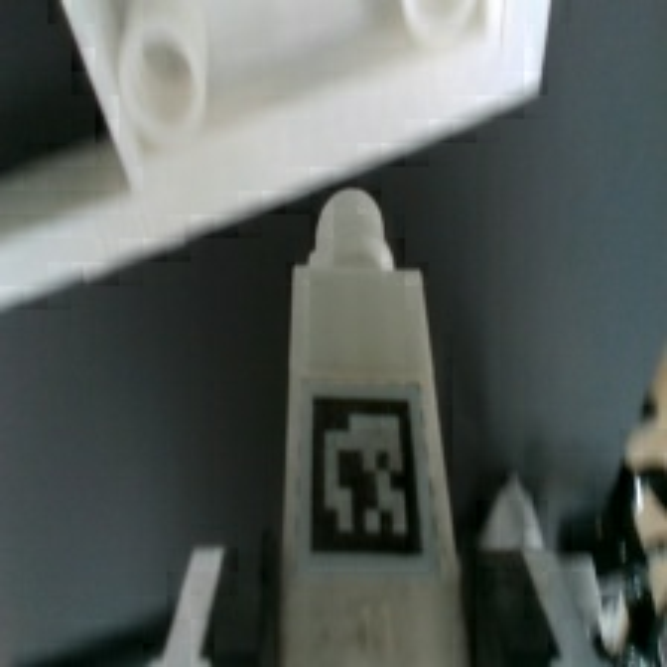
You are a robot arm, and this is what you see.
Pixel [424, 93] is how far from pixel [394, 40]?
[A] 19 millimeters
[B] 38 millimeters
A
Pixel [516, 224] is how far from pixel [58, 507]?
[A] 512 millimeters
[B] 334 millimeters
B
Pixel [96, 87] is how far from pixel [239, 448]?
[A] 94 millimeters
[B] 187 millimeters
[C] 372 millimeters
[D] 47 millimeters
B
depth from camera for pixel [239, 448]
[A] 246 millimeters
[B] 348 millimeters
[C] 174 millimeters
B
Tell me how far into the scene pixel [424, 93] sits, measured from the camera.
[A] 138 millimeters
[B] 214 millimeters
B
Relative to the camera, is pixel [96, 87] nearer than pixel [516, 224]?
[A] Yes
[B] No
A
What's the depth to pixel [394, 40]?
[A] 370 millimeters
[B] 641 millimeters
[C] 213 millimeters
C
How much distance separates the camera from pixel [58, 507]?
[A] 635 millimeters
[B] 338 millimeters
B
